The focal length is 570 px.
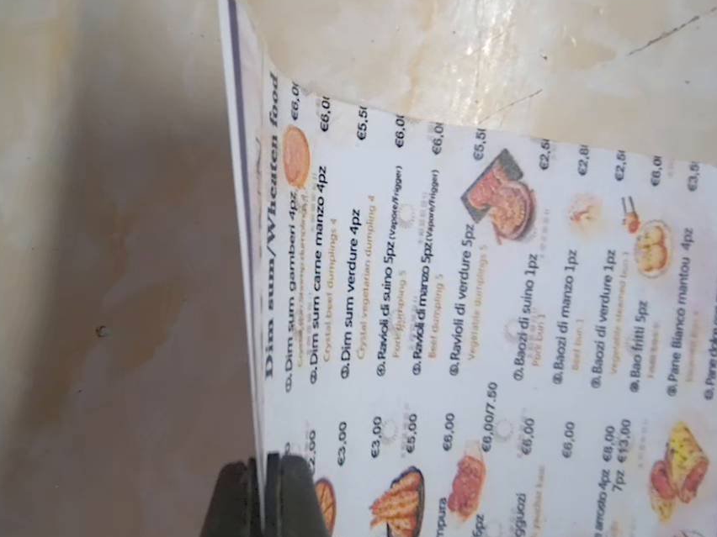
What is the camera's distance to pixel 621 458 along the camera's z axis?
0.192 metres

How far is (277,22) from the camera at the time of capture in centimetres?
14.2

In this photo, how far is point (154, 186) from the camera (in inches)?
5.45

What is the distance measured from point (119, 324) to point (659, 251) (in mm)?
157

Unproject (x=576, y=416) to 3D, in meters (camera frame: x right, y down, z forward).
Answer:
(0.060, 0.038, 0.185)

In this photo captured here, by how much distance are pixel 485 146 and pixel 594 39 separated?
46mm

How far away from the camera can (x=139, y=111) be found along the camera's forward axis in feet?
0.441

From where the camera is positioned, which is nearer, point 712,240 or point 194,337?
point 194,337

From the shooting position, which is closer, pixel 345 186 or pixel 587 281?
pixel 345 186

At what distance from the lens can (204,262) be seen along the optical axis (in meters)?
0.145

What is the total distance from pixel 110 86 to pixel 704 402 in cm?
19.4

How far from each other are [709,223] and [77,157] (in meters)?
0.184

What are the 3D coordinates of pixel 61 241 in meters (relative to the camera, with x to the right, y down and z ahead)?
(-0.076, -0.006, 0.133)

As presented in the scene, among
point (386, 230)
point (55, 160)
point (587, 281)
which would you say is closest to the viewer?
point (55, 160)

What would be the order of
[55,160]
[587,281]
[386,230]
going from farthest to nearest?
[587,281] > [386,230] > [55,160]

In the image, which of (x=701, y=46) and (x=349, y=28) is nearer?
(x=349, y=28)

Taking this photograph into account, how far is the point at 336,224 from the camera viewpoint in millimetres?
152

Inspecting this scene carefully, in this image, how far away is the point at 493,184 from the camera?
16.6 cm

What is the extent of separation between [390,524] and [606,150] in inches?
4.61

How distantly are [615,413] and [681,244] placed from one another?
0.051 m

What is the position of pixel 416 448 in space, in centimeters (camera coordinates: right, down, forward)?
(1.4, 4.5, 17.0)

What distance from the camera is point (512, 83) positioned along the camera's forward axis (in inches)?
6.53

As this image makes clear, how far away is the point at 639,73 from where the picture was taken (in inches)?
7.02
